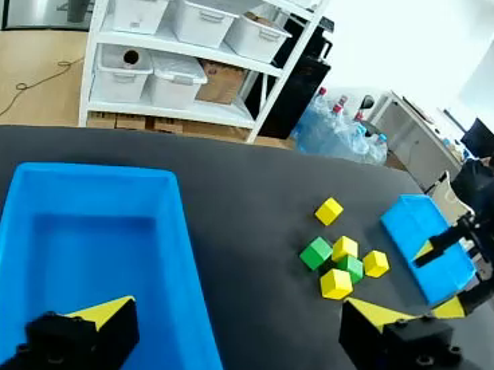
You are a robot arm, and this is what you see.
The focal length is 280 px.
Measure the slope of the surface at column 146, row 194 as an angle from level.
Around 87 degrees
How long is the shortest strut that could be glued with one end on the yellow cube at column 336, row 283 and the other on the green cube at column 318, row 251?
Around 1.6 centimetres
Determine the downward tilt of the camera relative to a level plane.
Around 38 degrees
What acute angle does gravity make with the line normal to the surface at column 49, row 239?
Around 0 degrees
